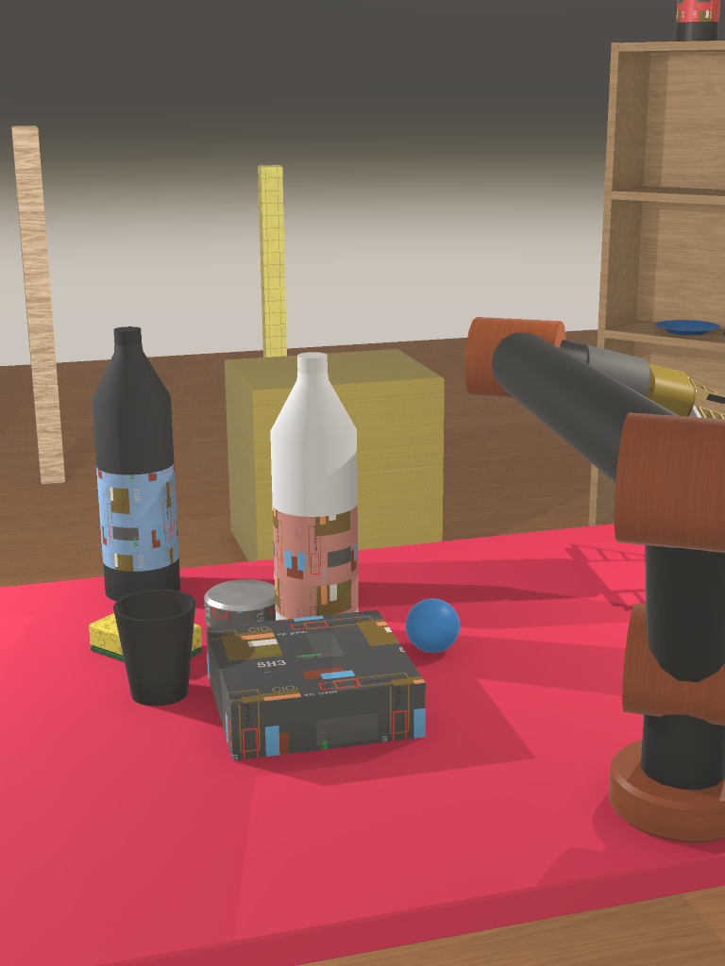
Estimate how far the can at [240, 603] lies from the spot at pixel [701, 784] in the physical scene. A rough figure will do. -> 0.6m
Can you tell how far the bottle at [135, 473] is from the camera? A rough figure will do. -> 1.5m
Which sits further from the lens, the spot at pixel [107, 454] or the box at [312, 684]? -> the spot at pixel [107, 454]
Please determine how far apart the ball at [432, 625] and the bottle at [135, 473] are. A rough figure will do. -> 0.4m
